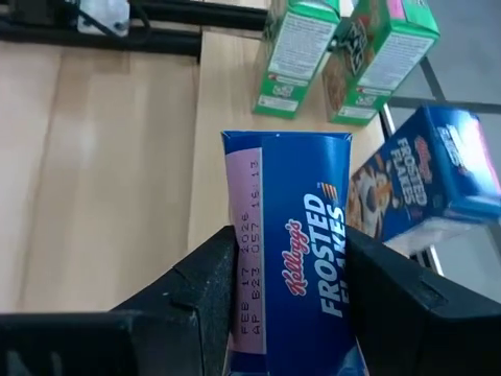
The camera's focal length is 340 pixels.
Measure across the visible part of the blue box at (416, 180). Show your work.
True size ≈ 8.1 cm
Endpoints: (397, 130), (439, 240)
Apparent size = √((439 - 397)² + (240 - 130)²) = 118 px
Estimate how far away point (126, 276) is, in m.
0.29
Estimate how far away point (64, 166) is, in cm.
31.4
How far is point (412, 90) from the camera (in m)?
1.66
